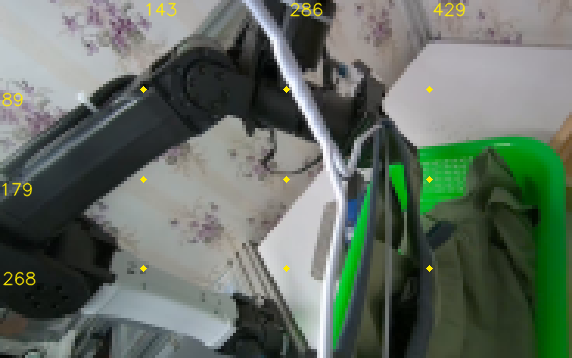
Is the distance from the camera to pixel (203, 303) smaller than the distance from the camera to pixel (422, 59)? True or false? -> true
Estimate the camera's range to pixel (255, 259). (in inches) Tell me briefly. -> It's 28.9 inches away.
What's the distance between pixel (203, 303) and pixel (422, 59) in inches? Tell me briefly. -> About 29.2 inches apart.
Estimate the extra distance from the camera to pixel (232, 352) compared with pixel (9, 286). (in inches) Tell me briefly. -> Around 6.8 inches, I think.
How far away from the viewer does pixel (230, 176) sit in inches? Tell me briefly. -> Roughly 29.0 inches from the viewpoint.
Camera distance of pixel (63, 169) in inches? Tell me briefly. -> It's about 10.4 inches away.
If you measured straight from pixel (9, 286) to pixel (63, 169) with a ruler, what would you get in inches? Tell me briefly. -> Somewhere around 4.6 inches.
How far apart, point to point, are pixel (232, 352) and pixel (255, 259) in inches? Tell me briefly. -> roughly 11.3 inches
